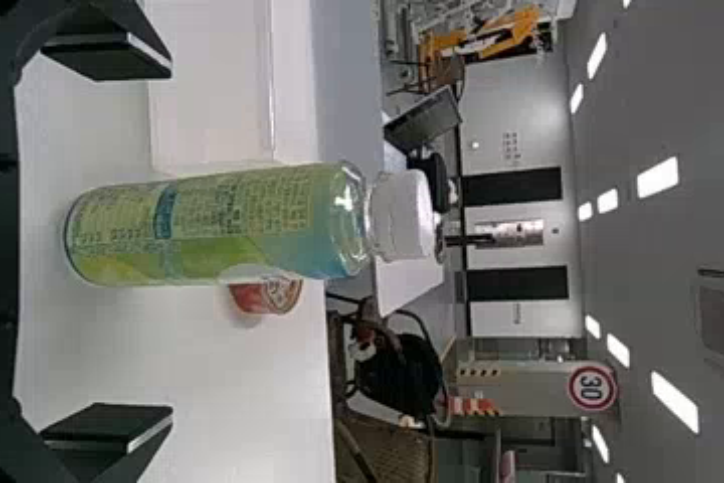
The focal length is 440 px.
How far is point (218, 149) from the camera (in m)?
0.261
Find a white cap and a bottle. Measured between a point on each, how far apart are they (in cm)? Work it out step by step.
White cap: at (401, 204), depth ≈ 17.7 cm
Bottle: at (240, 226), depth ≈ 18.5 cm
Difference across the image ≈ 6.9 cm
Depth difference = 18.5 - 17.7 = 0.8 cm
Straight-line distance = √(difference across the image² + depth difference²) = √(6.9² + 0.8²) = 6.9 cm
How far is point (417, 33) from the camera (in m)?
5.332
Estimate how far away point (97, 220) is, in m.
0.210
